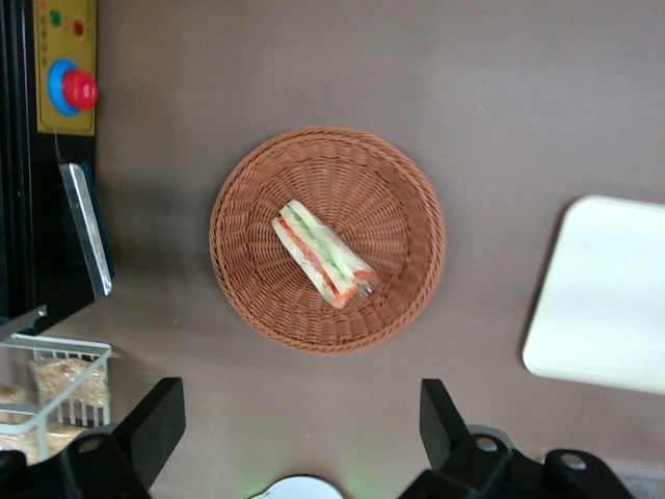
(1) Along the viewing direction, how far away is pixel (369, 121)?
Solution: About 50.9 centimeters
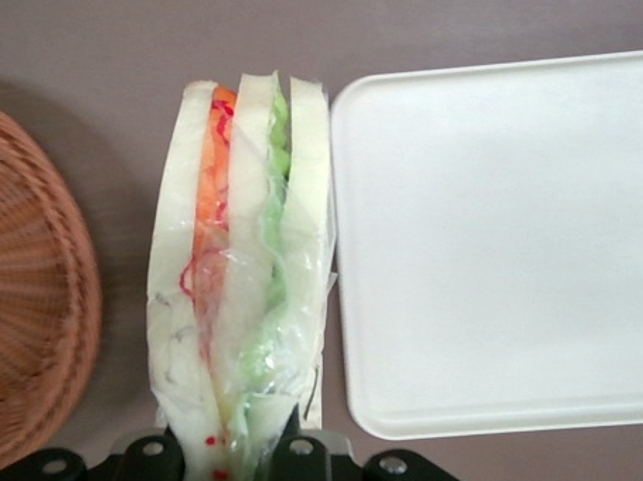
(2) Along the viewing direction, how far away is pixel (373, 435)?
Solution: About 42.3 centimeters
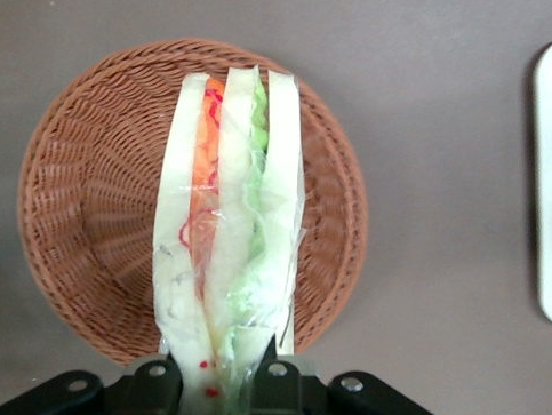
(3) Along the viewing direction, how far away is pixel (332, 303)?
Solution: About 37.9 centimeters
